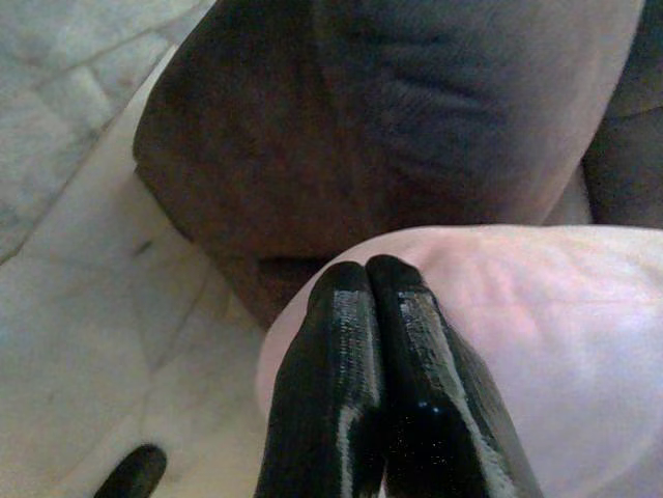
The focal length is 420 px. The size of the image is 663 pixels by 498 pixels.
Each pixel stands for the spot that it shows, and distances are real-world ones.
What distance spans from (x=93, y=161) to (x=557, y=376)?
0.659 m

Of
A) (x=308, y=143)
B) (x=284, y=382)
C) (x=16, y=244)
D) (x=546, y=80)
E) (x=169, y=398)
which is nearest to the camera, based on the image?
(x=284, y=382)

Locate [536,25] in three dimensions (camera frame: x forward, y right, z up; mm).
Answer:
(177, 86, 94)

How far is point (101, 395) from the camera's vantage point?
597 mm

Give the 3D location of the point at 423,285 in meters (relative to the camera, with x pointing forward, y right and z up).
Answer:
(0.079, 0.017, -0.007)

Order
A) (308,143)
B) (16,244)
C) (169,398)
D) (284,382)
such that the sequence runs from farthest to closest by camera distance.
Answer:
(169,398)
(16,244)
(308,143)
(284,382)

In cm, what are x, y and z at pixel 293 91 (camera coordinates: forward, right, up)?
(28.2, -2.7, 10.5)

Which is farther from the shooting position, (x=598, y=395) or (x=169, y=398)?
(x=169, y=398)

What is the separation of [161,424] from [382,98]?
25.12 inches

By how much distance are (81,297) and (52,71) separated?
0.311 metres

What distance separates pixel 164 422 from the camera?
651 mm

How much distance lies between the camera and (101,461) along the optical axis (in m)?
0.595

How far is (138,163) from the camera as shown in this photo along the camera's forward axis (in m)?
0.564

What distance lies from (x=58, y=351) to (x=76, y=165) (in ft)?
0.841

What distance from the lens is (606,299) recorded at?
0.112 meters

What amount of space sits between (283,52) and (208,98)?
10.5 cm

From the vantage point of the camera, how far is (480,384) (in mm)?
62

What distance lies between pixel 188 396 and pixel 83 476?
0.546ft

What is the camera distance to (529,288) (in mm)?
115

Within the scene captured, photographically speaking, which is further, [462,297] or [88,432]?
[88,432]

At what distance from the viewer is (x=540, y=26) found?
0.179 metres

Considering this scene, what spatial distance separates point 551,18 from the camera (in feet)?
0.594

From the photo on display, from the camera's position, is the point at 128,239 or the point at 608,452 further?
the point at 128,239
